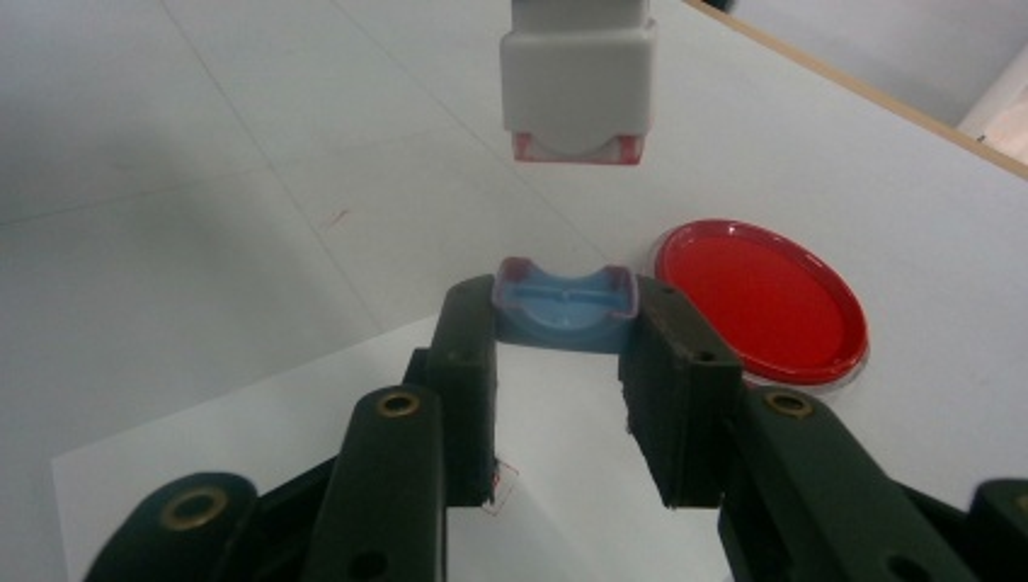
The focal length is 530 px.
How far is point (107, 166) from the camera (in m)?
0.193
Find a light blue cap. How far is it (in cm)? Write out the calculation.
Pixel: (570, 306)
Edge pixels: (561, 347), (566, 277)
Size in the image = sqrt((566 - 561)**2 + (347 - 277)**2) = 70 px
Real size ~ 1.1 cm
Distance from the camera = focal length * real size / size in the image = 530 * 1.1 / 70 = 8.3 cm
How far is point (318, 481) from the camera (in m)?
0.064
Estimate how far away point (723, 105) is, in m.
0.321
